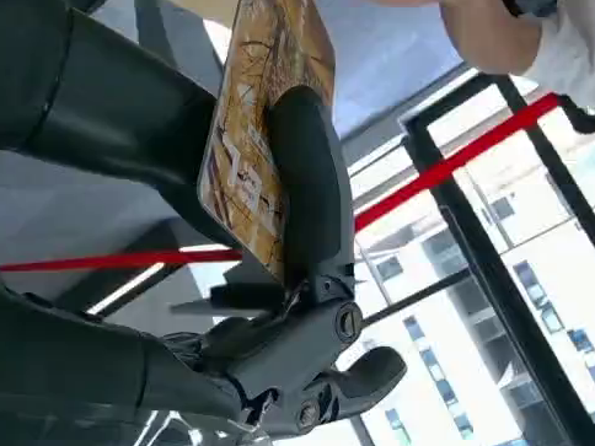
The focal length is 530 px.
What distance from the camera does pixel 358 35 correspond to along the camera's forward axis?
2.683 metres

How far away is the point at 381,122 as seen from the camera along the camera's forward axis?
3955mm

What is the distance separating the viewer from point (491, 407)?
3748 mm

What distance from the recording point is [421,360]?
13.266 ft

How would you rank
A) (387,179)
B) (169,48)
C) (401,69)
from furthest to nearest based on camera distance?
(387,179)
(401,69)
(169,48)

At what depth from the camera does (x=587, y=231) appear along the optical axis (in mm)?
3406

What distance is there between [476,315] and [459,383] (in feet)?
1.727

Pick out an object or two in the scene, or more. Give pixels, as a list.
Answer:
- card (262, 112)

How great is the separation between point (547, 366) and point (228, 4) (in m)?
3.478

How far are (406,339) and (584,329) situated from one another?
1.274 metres

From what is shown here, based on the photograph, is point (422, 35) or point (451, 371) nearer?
point (422, 35)

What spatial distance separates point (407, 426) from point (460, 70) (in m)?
2.657

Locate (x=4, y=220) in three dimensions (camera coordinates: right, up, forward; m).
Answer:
(-1.430, 0.012, 2.623)

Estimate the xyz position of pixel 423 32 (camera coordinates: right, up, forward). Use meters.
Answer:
(0.710, 1.073, 2.976)

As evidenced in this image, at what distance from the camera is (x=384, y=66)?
3.166 metres

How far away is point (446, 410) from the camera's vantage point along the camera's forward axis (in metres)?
3.895

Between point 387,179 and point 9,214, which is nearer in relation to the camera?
point 9,214

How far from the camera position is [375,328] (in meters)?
4.260
